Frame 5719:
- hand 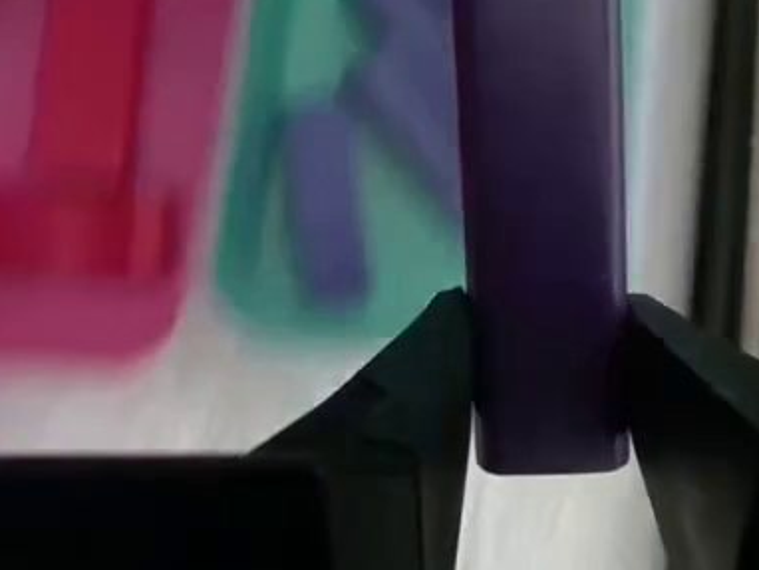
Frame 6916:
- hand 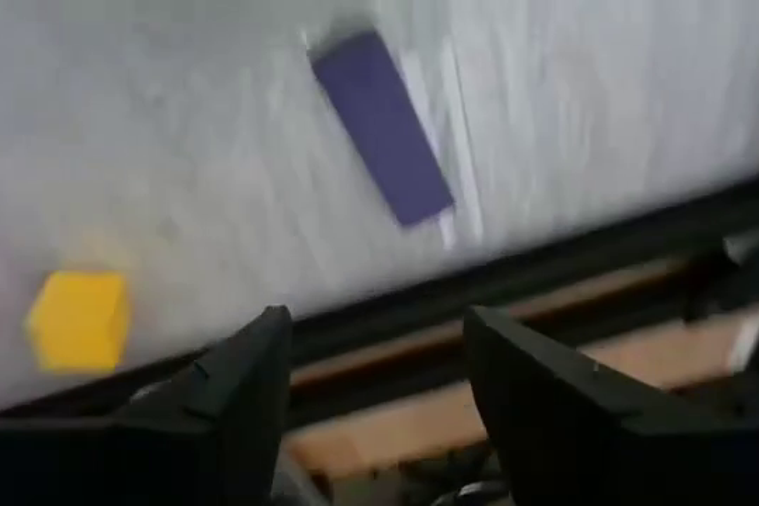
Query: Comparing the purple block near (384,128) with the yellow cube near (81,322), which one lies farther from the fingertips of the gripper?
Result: yellow cube
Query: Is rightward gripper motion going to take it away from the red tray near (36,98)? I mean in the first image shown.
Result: yes
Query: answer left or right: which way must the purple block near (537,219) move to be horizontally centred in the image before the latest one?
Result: left
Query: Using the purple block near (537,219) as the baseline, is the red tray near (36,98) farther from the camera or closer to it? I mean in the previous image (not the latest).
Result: farther
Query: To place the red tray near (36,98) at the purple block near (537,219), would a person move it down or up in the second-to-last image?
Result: down
